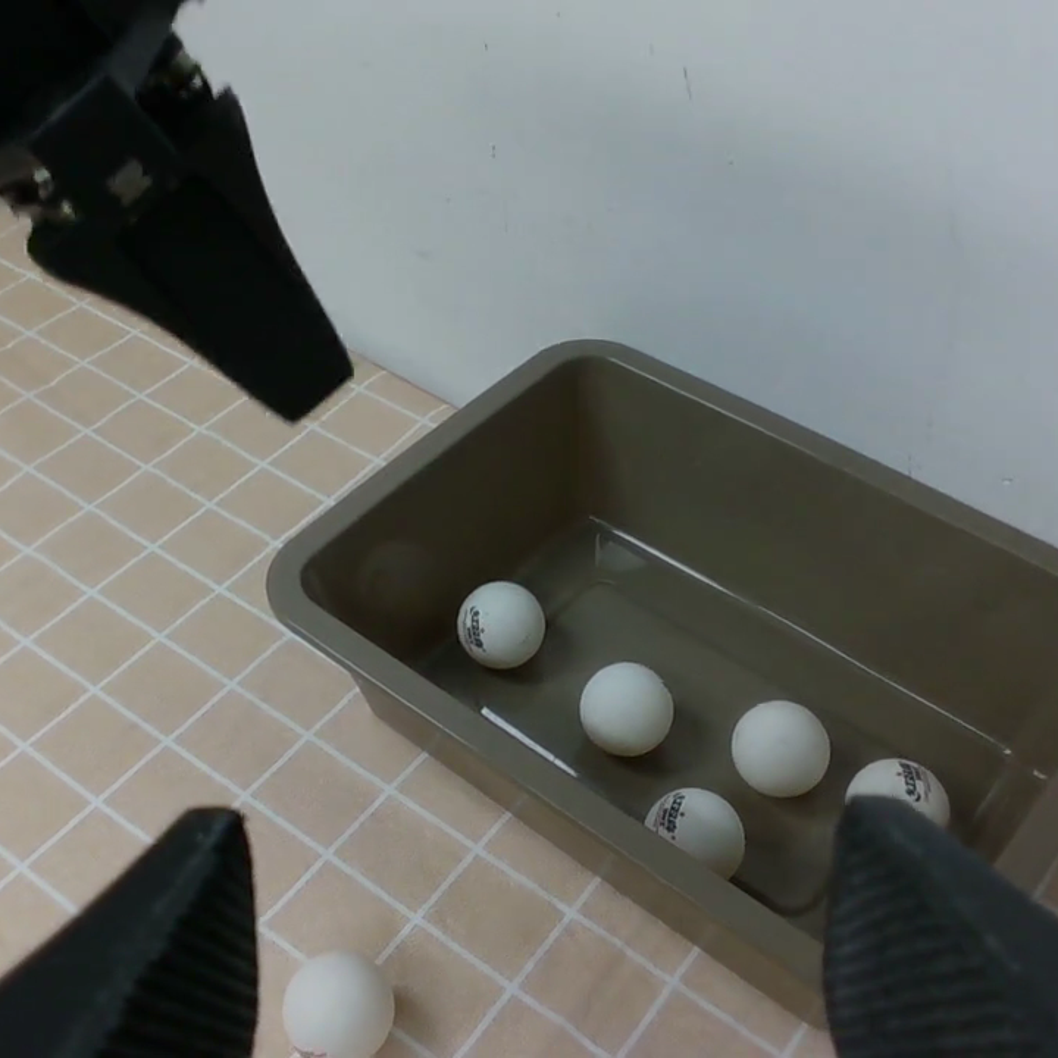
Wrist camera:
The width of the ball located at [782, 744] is 39 millimeters.
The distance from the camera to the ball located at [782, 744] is 542 millimeters.
